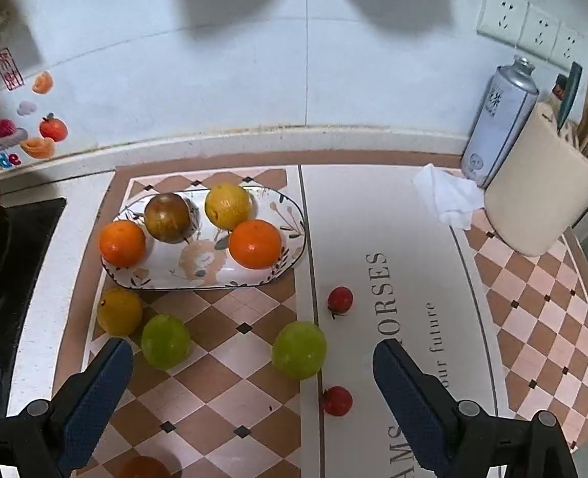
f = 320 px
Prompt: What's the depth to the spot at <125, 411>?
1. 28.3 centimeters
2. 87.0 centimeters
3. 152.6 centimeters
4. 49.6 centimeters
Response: 1

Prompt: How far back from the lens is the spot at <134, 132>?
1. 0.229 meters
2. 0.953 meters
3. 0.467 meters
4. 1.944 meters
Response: 3

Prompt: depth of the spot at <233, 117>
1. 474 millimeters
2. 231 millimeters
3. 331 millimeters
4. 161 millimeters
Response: 1

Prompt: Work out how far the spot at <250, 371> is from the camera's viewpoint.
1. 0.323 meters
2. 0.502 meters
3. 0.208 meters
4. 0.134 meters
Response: 1

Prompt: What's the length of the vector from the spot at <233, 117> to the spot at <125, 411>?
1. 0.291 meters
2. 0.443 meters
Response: 2

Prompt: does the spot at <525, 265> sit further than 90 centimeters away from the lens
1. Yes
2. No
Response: 2

